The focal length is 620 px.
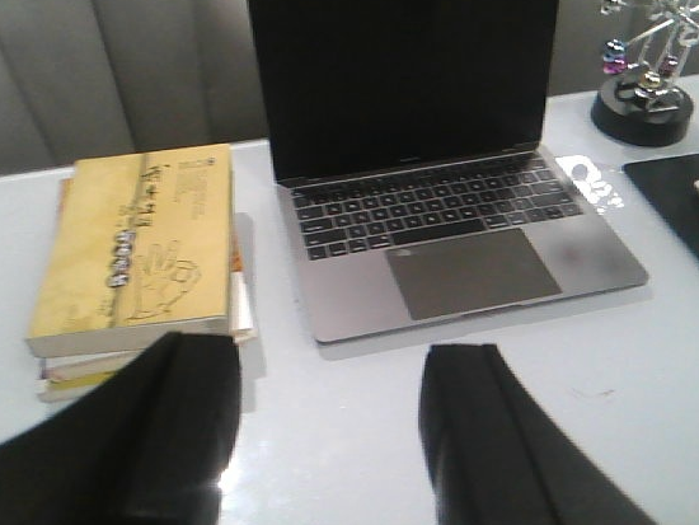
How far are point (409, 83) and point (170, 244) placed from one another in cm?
28.2

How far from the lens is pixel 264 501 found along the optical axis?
43.1 cm

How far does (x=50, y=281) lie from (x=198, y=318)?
0.424ft

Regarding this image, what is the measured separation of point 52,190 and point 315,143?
0.926ft

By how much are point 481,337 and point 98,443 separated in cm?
46.7

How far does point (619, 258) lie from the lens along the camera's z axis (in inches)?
22.47

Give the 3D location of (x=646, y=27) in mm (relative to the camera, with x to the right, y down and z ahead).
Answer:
(414, -329, 872)

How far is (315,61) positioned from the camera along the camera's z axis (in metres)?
0.576

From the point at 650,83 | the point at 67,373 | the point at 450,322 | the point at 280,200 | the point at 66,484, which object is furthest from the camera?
the point at 650,83

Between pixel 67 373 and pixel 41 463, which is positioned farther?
pixel 67 373

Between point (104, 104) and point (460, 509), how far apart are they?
0.932 meters

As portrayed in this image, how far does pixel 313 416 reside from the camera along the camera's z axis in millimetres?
474

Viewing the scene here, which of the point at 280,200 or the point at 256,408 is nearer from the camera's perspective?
the point at 256,408

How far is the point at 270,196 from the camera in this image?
2.120ft

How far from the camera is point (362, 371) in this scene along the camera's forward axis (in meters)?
0.500

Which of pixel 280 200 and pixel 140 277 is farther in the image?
pixel 280 200

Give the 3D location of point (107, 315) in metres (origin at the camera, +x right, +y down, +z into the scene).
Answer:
(-0.177, 0.039, 0.458)

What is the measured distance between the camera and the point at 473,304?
21.02 inches

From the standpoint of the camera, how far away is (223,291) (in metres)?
0.467

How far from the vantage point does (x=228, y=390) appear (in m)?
0.101

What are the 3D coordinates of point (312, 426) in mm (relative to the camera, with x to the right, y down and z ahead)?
(-28, 121, 468)

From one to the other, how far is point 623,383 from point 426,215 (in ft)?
0.746

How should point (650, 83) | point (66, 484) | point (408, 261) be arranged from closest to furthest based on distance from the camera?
point (66, 484) < point (408, 261) < point (650, 83)
